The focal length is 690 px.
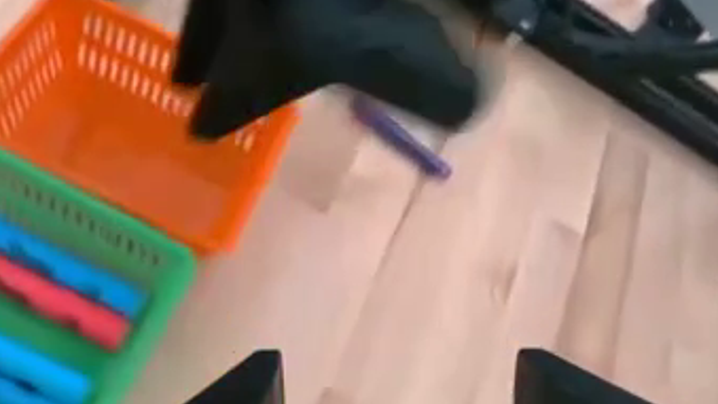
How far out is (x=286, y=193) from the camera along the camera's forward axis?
443mm

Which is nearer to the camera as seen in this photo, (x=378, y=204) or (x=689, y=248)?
(x=378, y=204)

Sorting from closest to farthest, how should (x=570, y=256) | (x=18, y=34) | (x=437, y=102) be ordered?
(x=437, y=102) → (x=18, y=34) → (x=570, y=256)

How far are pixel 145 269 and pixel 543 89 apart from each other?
386 millimetres

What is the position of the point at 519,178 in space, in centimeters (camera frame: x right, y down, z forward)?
(12.3, -1.7, 53.4)

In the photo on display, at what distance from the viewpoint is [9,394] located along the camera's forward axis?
30.7 centimetres

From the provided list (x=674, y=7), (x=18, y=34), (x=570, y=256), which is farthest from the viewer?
(x=674, y=7)

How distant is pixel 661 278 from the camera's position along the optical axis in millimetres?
543

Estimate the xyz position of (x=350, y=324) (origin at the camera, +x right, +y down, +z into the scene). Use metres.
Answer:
(-0.005, 0.075, 0.414)

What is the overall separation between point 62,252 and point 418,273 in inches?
8.61

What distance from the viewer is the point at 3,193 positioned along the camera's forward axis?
339 millimetres

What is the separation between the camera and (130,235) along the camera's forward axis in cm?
33.5

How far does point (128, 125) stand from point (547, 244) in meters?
0.30

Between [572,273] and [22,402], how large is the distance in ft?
1.23

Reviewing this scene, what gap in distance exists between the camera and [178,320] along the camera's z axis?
1.225 ft

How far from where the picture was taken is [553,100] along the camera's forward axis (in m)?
0.60

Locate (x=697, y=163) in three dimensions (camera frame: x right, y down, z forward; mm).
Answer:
(308, -34, 635)

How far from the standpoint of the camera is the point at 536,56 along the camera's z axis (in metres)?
0.62

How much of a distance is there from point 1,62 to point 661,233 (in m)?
0.49

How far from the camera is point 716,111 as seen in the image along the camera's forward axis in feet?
2.15

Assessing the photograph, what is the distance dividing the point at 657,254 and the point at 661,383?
0.11m

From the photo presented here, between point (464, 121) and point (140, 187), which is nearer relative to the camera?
point (464, 121)

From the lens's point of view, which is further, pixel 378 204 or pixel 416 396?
pixel 378 204
